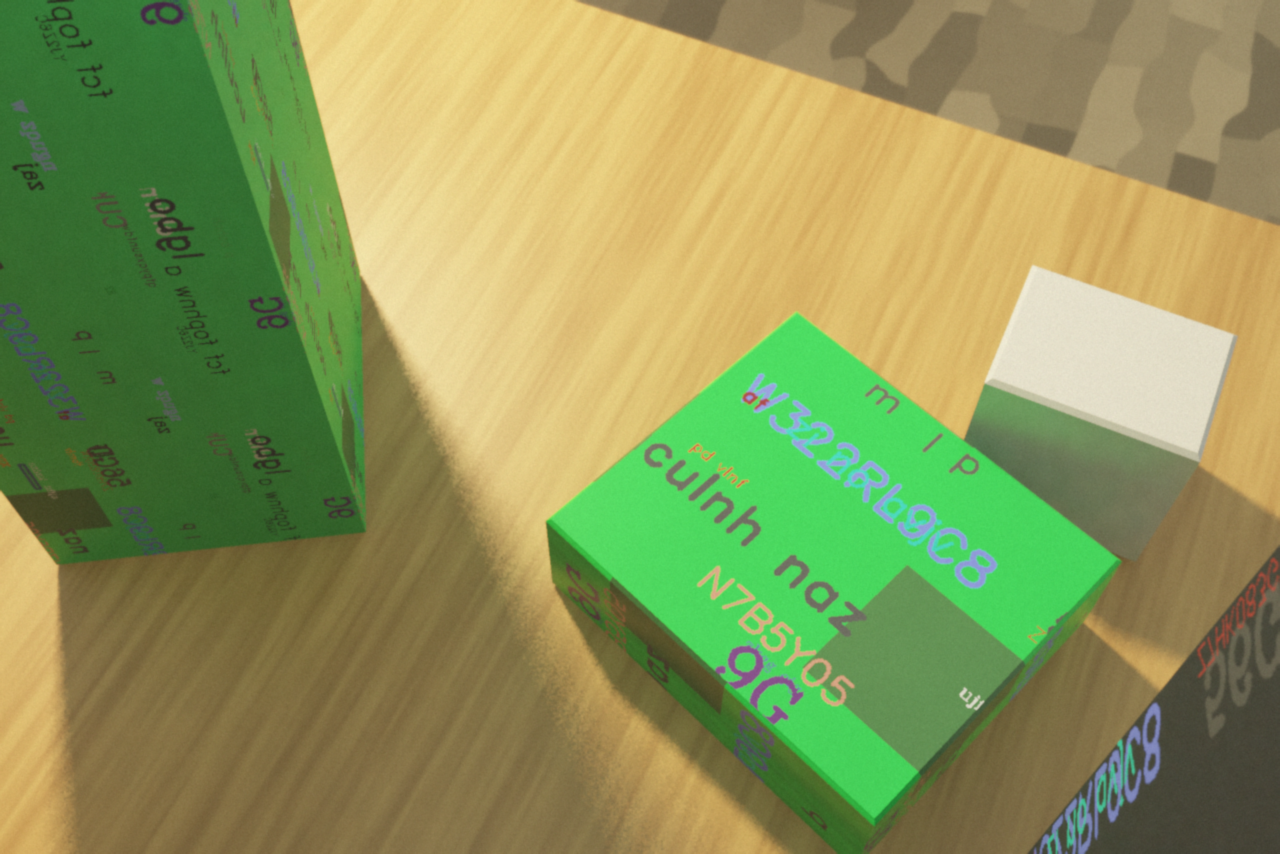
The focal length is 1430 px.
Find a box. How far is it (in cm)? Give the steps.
Pixel: (826, 579)
Endpoints: (686, 709), (947, 428)
Size in the image = √((947 − 686)² + (709 − 428)²) = 384 px
Actual size ≈ 7.4 cm
Depth = focal length × actual size / size in the image = 1430 × 7.4 / 384 = 27.6 cm
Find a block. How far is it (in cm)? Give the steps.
Pixel: (1100, 406)
Endpoints: (988, 374), (1201, 454)
Size in the image = √((1201 − 988)² + (454 − 374)²) = 228 px
Actual size ≈ 4.0 cm
Depth = focal length × actual size / size in the image = 1430 × 4.0 / 228 = 25.1 cm
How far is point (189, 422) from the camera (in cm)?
25.4
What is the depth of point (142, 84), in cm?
18.8
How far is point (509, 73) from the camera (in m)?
0.368
